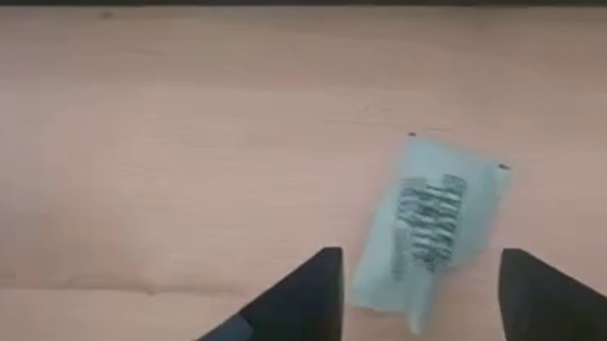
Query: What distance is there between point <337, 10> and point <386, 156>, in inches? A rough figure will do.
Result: 2 inches
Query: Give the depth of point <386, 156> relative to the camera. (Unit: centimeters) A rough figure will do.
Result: 17 centimeters
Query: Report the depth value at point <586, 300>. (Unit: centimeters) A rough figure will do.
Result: 7 centimeters
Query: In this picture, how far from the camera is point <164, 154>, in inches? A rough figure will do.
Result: 7 inches
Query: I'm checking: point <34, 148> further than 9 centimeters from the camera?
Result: Yes
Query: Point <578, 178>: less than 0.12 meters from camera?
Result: No
